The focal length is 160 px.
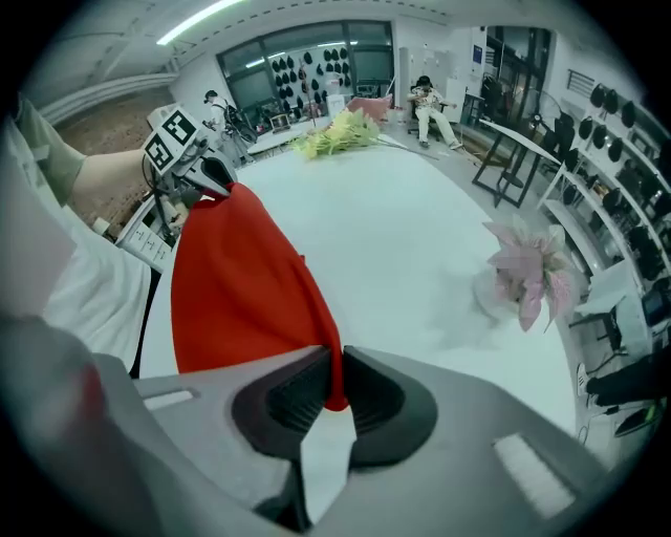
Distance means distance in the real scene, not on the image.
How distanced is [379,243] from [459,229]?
0.117 m

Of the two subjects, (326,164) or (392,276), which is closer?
(392,276)

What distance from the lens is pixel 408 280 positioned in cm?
15.7

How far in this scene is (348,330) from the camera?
0.468 feet

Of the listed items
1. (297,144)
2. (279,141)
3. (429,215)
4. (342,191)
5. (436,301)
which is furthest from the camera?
(279,141)

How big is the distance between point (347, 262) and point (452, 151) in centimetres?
324.3

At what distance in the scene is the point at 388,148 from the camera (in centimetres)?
32.3

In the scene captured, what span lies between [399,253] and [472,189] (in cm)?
214.5

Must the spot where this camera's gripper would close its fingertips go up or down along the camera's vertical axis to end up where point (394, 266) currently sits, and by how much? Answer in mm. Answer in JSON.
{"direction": "up", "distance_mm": 56}

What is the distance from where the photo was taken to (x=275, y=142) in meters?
1.021

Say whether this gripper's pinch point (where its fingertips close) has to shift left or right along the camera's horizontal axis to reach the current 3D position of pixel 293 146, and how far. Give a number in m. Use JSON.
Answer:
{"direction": "left", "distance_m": 0.092}

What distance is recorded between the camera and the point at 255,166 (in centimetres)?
41.9

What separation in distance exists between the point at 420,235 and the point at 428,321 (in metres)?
0.106

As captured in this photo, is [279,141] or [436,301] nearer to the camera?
[436,301]

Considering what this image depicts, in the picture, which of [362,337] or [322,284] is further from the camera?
[322,284]

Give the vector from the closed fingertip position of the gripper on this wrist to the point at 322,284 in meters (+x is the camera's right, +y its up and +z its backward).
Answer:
(-0.007, 0.036, -0.066)

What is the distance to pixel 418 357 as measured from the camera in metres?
0.119

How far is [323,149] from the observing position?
32.2 centimetres

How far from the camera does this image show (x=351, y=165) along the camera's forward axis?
30.1 centimetres

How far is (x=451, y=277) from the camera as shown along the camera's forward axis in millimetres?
149

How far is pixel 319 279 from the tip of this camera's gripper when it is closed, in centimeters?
8.2

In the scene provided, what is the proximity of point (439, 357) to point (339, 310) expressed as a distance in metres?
0.103

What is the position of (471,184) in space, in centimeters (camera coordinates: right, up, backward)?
(165.2, 103.4, -142.9)

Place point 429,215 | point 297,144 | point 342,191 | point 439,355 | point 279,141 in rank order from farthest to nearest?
point 279,141 → point 297,144 → point 342,191 → point 429,215 → point 439,355

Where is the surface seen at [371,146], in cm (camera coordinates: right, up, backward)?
(9.4, 31.4, -33.9)

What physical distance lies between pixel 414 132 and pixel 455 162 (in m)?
1.351

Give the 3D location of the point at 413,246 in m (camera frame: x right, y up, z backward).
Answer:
(0.094, 0.027, -0.177)
